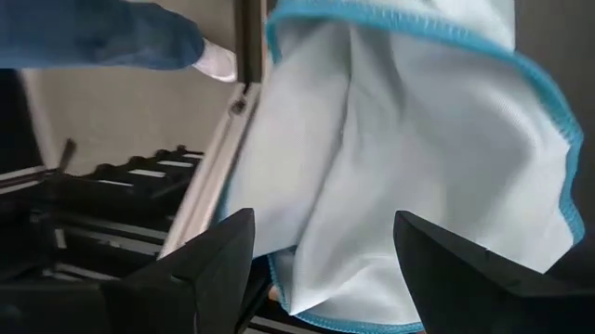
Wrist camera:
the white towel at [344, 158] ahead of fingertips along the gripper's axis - 24 mm.
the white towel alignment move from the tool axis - Right 9 mm; up 15 mm.
